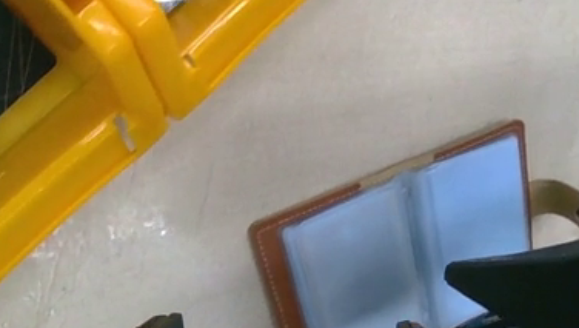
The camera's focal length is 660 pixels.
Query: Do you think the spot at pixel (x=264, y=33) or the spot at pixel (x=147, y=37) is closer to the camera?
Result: The spot at pixel (x=147, y=37).
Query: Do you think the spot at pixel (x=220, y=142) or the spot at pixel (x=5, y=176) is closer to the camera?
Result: The spot at pixel (x=5, y=176).
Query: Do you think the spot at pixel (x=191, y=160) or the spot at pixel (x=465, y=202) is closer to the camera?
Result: The spot at pixel (x=191, y=160).
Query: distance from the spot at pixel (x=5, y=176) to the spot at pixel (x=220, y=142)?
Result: 0.090 metres.
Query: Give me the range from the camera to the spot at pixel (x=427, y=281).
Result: 0.334 metres.
